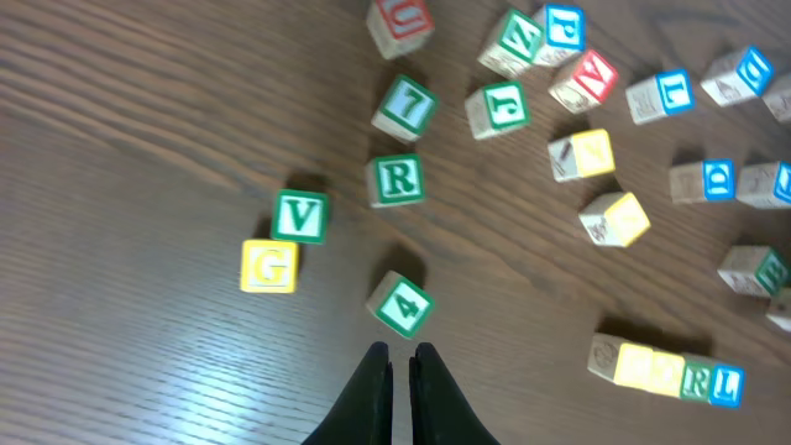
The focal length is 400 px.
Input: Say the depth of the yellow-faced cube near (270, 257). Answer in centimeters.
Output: 23.5cm
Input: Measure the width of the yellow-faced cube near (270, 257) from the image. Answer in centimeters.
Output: 3.2cm
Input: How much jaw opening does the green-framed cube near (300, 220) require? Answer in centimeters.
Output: 3.2cm
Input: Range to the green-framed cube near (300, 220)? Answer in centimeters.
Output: 24.0cm
